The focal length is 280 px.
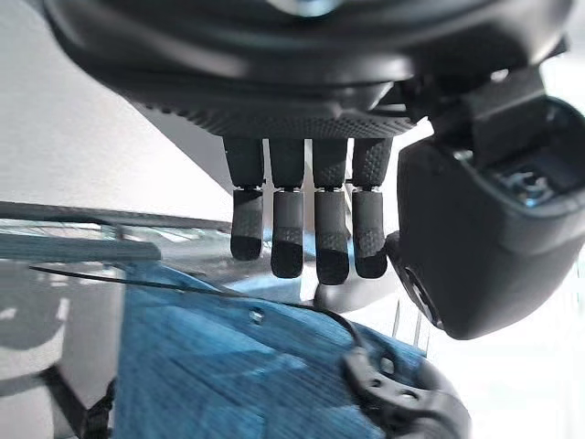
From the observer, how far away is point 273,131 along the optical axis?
0.247 feet

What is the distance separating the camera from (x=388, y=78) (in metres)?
0.051

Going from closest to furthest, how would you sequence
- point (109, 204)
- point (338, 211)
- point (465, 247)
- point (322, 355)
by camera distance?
point (465, 247) → point (338, 211) → point (322, 355) → point (109, 204)

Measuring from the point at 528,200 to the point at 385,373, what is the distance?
0.614 ft

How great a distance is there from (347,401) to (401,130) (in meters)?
0.223

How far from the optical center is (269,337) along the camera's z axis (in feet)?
0.909

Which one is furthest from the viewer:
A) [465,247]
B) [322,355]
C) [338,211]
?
[322,355]

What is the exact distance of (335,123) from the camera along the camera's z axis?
74mm

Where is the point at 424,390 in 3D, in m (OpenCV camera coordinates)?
(0.076, 0.103, 0.178)

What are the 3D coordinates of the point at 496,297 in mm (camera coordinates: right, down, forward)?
(44, 16, 64)

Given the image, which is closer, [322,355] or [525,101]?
[525,101]

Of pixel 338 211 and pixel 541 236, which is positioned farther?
pixel 338 211

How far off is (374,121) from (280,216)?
8.8 cm

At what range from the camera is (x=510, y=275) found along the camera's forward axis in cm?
5.9

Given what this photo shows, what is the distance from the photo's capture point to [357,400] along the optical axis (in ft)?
0.633

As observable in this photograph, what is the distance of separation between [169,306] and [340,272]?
0.235 metres

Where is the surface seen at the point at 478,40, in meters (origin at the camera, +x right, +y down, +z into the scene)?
(0.027, -0.029, 0.043)

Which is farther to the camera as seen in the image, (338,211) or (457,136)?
(338,211)

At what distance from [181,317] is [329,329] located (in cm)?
15.9

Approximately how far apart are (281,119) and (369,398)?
182 millimetres

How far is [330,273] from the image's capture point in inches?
5.61

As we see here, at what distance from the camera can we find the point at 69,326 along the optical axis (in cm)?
67.7

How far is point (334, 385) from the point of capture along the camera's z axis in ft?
0.769
